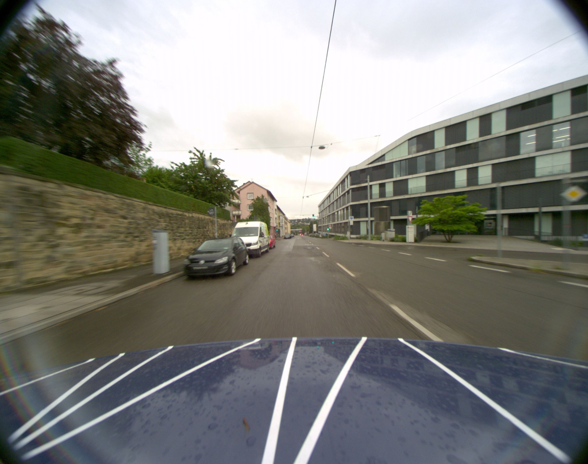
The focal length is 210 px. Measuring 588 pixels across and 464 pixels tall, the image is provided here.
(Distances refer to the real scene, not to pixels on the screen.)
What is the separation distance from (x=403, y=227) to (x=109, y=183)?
40574mm

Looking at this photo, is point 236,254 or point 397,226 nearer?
point 236,254

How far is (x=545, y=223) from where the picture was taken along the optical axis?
26.2m

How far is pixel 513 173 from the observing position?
28.1m

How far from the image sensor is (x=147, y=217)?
1050cm

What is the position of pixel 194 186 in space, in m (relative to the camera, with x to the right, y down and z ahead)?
(-9.60, -4.54, 19.72)

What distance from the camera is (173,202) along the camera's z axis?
1329 cm

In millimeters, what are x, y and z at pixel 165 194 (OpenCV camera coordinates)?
(-7868, -2382, 12521)

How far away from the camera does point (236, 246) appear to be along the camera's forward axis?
9310 millimetres

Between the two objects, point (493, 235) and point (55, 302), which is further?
point (493, 235)

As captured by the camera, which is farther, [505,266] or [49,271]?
[505,266]

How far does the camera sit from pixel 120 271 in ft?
28.3

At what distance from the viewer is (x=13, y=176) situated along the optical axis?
19.0ft

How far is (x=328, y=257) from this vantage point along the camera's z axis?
1481 cm

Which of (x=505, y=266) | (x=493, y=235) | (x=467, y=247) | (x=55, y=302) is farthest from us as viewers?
(x=493, y=235)

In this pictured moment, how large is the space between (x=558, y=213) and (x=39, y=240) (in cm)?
4456

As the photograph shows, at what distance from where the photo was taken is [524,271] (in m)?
8.22

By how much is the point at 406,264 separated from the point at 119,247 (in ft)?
44.1

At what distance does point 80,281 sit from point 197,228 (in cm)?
879

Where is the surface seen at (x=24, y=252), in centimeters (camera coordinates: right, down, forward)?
(-743, 52, 568)

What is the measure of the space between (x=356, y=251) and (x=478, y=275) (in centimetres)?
1132

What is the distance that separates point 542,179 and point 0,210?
42596 millimetres

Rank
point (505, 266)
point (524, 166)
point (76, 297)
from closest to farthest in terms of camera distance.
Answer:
point (76, 297) < point (505, 266) < point (524, 166)
